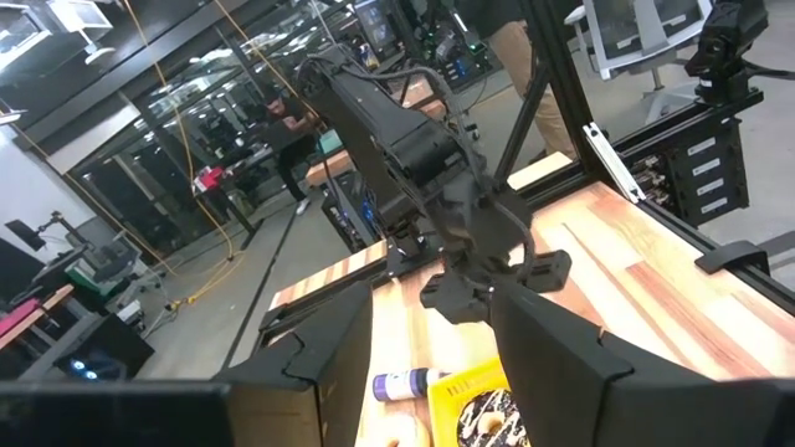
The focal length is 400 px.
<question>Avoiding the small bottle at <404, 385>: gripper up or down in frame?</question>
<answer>up</answer>
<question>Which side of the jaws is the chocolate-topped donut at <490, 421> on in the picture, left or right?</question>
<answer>right</answer>
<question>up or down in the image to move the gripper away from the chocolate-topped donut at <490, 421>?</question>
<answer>up</answer>
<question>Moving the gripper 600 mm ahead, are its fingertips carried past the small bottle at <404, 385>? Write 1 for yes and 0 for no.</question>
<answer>1</answer>
